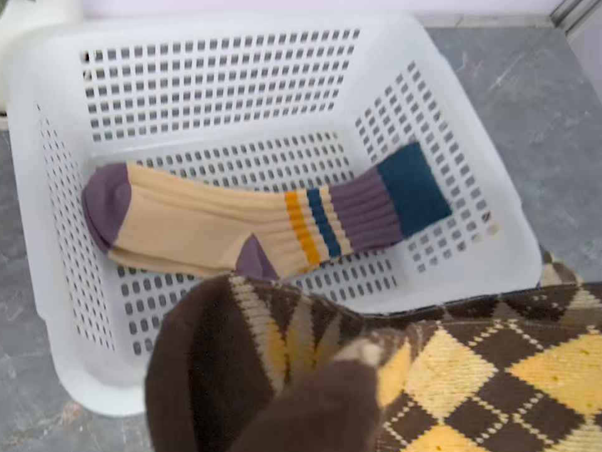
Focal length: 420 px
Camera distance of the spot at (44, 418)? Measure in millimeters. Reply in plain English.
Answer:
The camera's distance to the spot at (44, 418) comes out to 270 millimetres.
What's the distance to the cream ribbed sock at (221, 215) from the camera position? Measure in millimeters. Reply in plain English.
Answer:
The camera sees the cream ribbed sock at (221, 215) at a depth of 374 millimetres.
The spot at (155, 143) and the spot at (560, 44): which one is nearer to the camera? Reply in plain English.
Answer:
Measured from the camera, the closer of the spot at (155, 143) and the spot at (560, 44) is the spot at (155, 143).
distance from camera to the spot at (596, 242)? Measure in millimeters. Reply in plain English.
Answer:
The depth of the spot at (596, 242) is 556 millimetres.
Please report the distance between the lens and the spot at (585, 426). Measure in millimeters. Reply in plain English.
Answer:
The spot at (585, 426) lies at roughly 187 millimetres from the camera.
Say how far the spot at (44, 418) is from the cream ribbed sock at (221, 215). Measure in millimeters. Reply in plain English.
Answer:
Straight-line distance, the spot at (44, 418) to the cream ribbed sock at (221, 215): 212 millimetres.
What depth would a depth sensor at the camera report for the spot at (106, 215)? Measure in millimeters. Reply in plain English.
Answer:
The camera is separated from the spot at (106, 215) by 324 millimetres.
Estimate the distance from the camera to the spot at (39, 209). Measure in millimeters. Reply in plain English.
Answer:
The camera sees the spot at (39, 209) at a depth of 236 millimetres.
